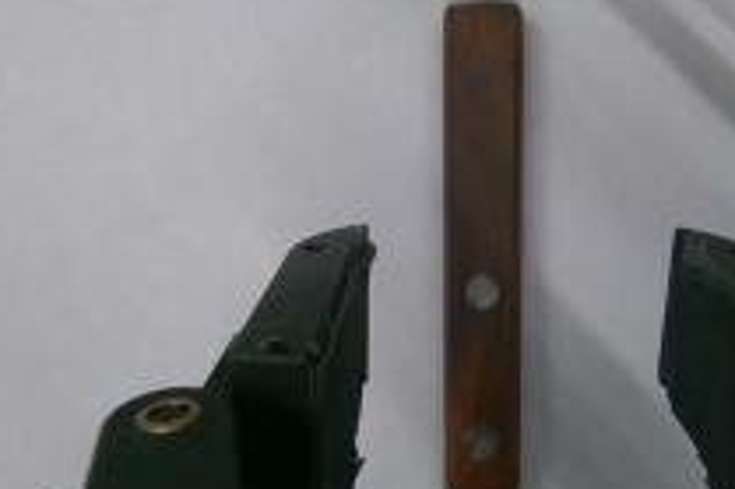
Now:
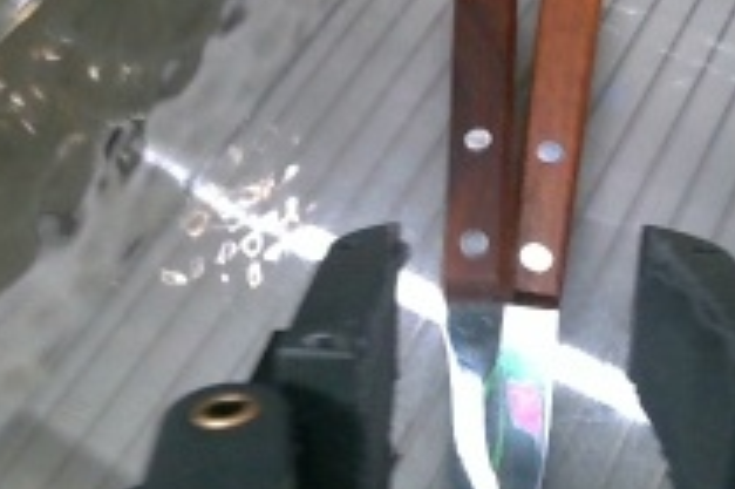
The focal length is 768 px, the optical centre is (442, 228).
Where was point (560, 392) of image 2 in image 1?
out of view
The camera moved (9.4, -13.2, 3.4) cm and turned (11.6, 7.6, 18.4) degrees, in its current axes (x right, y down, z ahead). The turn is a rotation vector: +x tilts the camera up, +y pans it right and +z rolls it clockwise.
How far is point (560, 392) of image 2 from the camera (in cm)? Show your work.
Match in image 1: out of view, so can't triangulate
Depth by eye ≈ 16.9 cm
